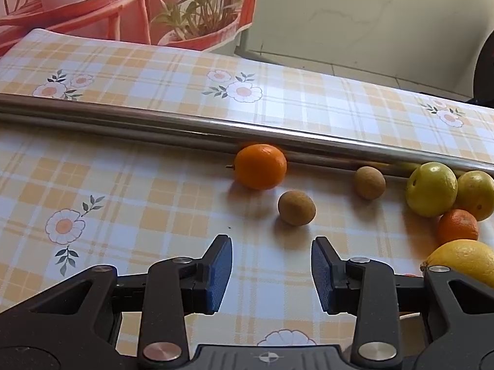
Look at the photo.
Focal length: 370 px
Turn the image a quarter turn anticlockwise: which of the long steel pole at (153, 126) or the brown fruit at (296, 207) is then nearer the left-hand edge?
the long steel pole
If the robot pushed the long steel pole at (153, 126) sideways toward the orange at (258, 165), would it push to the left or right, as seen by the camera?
right
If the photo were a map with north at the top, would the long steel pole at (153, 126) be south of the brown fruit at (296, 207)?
no
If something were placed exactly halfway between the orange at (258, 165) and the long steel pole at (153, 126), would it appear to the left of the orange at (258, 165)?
yes
